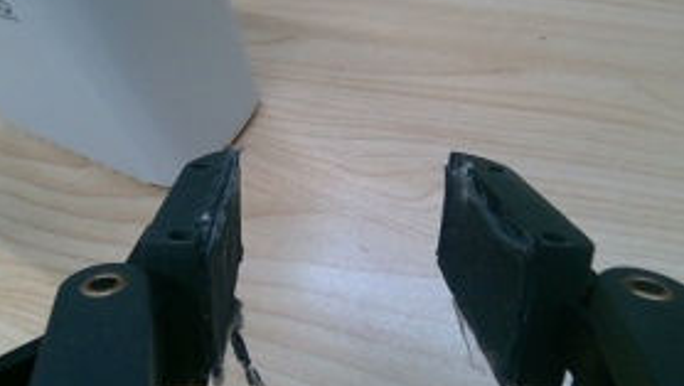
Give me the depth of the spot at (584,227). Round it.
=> I'd estimate 0.19 meters.
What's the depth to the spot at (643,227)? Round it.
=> Roughly 0.18 meters.
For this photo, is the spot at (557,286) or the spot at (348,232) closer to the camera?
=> The spot at (557,286) is nearer.
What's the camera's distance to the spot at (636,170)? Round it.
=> 0.20 meters from the camera.
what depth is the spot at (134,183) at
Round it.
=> 0.23 meters or so.
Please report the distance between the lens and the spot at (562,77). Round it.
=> It's roughly 0.23 meters from the lens.
